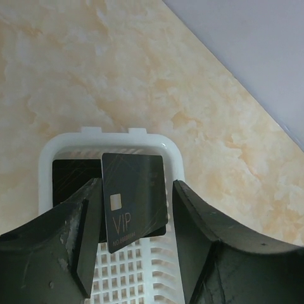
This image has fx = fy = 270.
[request] How far the fingers are from the tray @ (116, 135), in cm? Reply in plain English.
[reply] I estimate 6.2 cm.
[request] How far does the black credit card marked VIP @ (135, 196) sit from the gripper fingertips, in cm? Reply in plain English.
[reply] The fingertips are 4.0 cm from the black credit card marked VIP @ (135, 196).
